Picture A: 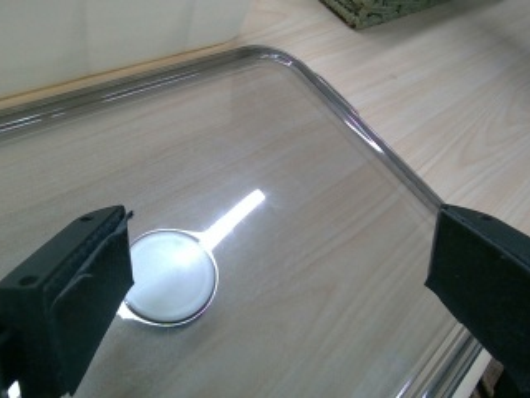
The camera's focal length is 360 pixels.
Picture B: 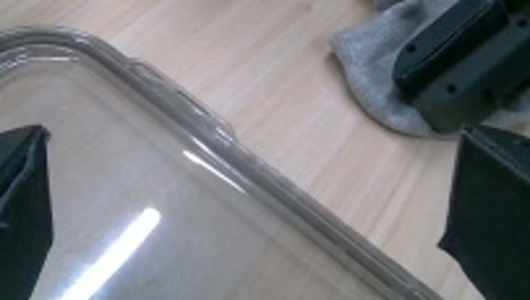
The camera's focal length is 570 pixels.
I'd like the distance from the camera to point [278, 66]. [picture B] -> The distance between the camera and point [278, 66] comes out to 19.7 cm.
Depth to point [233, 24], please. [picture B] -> The depth of point [233, 24] is 20.3 cm.
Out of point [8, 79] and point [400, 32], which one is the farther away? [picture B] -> Of point [8, 79] and point [400, 32], the camera is farther from point [400, 32].
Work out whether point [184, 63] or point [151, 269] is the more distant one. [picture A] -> Of point [184, 63] and point [151, 269], the one sitting further away is point [184, 63].
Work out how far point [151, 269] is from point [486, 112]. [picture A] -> Point [151, 269] and point [486, 112] are 28.0 cm apart.
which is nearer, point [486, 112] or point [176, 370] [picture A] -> Between point [486, 112] and point [176, 370], the lens is nearest to point [176, 370].
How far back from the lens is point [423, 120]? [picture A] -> Relative to the camera, point [423, 120] sits at a depth of 25.6 cm.
